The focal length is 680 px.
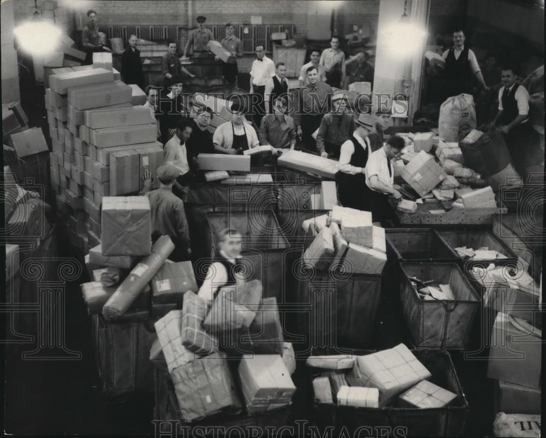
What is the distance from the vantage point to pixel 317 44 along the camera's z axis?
18391 millimetres

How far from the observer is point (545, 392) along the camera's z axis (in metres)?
5.34

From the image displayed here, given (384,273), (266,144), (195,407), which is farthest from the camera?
(266,144)

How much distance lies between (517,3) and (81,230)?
40.9 feet

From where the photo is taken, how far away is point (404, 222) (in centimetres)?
775

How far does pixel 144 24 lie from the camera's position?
18.8m

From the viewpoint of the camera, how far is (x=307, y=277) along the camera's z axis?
617cm

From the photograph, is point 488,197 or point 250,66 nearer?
point 488,197

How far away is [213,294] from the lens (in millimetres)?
5195

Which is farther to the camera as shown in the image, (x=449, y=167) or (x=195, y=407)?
(x=449, y=167)

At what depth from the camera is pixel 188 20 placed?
1886cm

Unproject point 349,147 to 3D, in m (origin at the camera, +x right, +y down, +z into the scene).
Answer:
(0.86, -0.81, 7.70)

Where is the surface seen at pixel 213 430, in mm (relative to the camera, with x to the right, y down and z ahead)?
(-407, 1450, 4672)

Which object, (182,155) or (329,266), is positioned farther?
(182,155)

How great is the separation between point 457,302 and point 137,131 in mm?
3655

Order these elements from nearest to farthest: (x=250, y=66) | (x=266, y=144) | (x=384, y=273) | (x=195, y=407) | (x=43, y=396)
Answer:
(x=195, y=407) < (x=43, y=396) < (x=384, y=273) < (x=266, y=144) < (x=250, y=66)

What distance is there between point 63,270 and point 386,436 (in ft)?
13.2

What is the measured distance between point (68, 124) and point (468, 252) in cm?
460

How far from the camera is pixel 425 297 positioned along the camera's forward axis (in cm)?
638

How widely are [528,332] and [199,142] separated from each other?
4.15 m

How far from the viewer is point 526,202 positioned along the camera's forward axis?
802cm

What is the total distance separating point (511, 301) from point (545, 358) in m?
0.93

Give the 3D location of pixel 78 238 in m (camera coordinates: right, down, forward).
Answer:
(-2.26, 0.23, 7.89)
